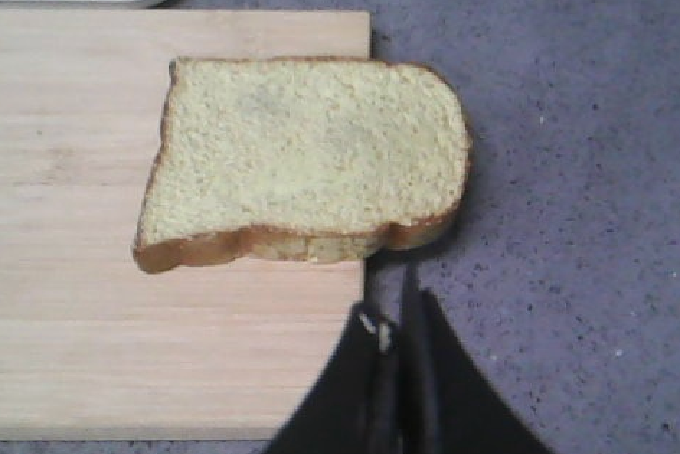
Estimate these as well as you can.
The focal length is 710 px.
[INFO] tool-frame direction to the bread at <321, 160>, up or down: Down.
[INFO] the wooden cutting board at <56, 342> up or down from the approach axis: Down.
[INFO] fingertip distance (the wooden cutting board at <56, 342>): 21 cm.
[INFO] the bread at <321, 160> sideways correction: Left: 3 cm.
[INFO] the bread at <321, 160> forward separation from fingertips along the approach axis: 20 cm.
